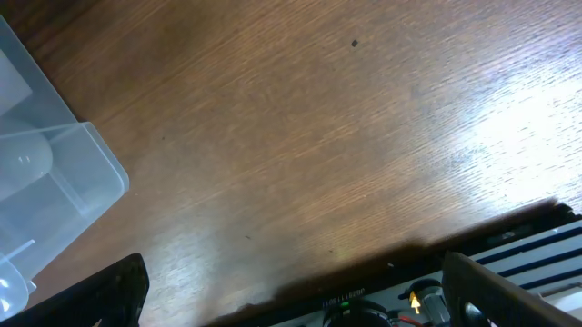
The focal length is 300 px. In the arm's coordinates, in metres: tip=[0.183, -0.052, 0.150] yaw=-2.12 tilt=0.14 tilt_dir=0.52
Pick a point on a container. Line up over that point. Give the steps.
Container: pixel (64, 176)
Where the gripper would land: (313, 136)
Gap right in the picture ≈ -0.246 m
Gap up in the picture ≈ -0.051 m
Picture right, in the arm's axes = (cos(yaw), sin(yaw)) = (cos(-2.12), sin(-2.12)) = (-0.522, -0.853)
Picture up, in the arm's axes = (-sin(yaw), cos(yaw)) = (0.853, -0.522)
Move = gap right × picture right + gap up × picture up = -0.246 × (-0.522, -0.853) + (-0.051) × (0.853, -0.522) = (0.085, 0.236) m
New position = tip + move = (0.183, -0.052) + (0.085, 0.236) = (0.268, 0.184) m
Length of the move = √(0.085² + 0.236²) = 0.251 m
Already lined up (within 0.02 m)? 0.251 ≥ 0.02, so no
